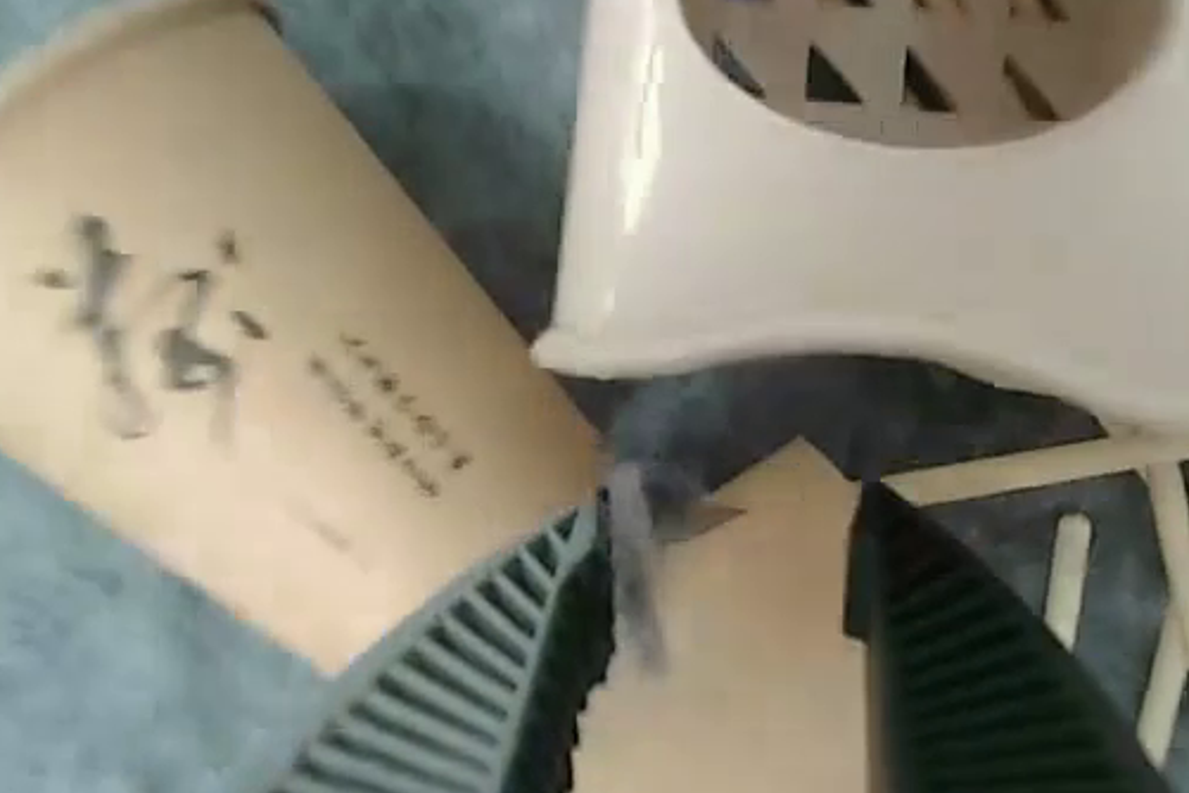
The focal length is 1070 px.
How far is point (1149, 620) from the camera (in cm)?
19.2
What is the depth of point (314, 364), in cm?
13.8
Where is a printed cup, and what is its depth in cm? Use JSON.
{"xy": [236, 350], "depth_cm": 13.5}
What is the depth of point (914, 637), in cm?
10.4
